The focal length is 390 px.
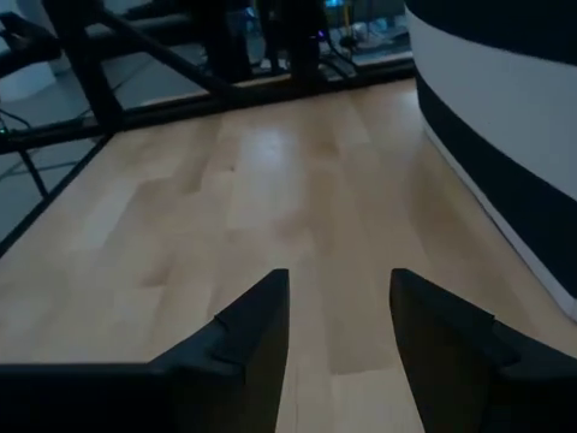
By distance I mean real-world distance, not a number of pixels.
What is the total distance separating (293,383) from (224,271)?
0.426 ft

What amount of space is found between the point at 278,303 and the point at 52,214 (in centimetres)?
50.6

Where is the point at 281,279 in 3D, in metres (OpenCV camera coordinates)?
(-0.002, 0.016, 0.098)

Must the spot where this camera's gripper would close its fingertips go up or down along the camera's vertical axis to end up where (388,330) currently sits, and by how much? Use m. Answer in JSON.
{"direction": "down", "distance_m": 0.057}

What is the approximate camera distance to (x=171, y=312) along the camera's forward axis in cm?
31.1

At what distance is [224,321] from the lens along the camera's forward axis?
0.238ft

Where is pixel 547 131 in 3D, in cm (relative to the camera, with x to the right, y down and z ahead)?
(13.8, -4.5, 20.1)

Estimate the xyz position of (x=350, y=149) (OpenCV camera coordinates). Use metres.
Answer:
(0.080, -0.086, 0.497)

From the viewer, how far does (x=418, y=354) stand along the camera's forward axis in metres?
0.083

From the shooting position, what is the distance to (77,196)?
1.723 feet

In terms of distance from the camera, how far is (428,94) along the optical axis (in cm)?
41.3

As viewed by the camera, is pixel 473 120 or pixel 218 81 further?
pixel 218 81

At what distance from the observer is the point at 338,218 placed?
1.233ft

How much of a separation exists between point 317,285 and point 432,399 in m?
0.229

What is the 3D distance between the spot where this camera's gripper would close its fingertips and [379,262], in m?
0.215

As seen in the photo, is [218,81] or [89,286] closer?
[89,286]

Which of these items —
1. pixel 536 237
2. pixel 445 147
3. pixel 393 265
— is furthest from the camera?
pixel 445 147

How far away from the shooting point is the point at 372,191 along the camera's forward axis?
40.3 cm

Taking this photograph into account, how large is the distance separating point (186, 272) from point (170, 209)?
12.3 cm

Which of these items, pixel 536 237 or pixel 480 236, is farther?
pixel 480 236

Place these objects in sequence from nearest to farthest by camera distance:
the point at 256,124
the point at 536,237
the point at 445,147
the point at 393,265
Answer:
the point at 536,237, the point at 393,265, the point at 445,147, the point at 256,124

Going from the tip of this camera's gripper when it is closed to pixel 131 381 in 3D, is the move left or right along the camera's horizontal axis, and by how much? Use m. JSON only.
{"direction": "left", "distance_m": 0.029}

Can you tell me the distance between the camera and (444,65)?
0.322 m

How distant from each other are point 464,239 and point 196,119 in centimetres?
54.3

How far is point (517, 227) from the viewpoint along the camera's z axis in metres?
0.278

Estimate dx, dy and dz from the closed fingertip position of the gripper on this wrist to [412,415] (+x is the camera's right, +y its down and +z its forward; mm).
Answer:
(54, 90, 101)

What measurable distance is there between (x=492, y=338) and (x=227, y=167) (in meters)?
0.474
